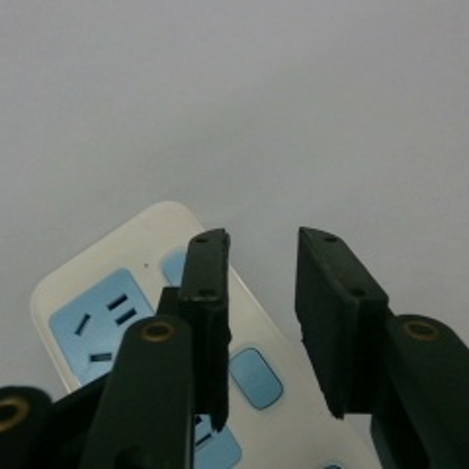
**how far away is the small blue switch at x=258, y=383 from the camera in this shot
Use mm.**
135 mm

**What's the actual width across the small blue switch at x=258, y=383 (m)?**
0.012 m

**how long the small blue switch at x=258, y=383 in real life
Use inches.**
0.7 in

